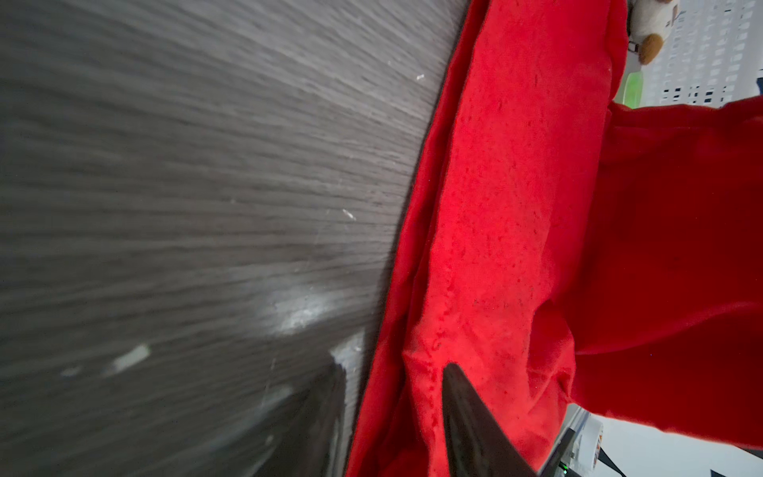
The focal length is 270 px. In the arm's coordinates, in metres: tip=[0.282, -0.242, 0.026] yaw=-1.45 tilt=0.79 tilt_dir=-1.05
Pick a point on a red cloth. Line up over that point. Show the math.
Red cloth: at (516, 207)
Spot straight below the gripper: (361, 364)
Error right in the picture ≈ 0.085 m
Error up in the picture ≈ 0.053 m
Picture right, in the arm's axes = (cos(yaw), sin(yaw)) = (cos(-1.45), sin(-1.45)) = (0.121, -0.993)
Picture up, in the arm's axes = (-sin(yaw), cos(yaw)) = (0.993, 0.121)
Move = error right × picture right + error up × picture up = 0.085 × (0.121, -0.993) + 0.053 × (0.993, 0.121) = (0.063, -0.078) m
Goal = tip + move = (0.282, -0.242) + (0.063, -0.078) = (0.345, -0.320) m
Length of the move = √(0.063² + (-0.078)²) = 0.100 m
Lined up to begin with (within 0.02 m)? 0.100 ≥ 0.02, so no
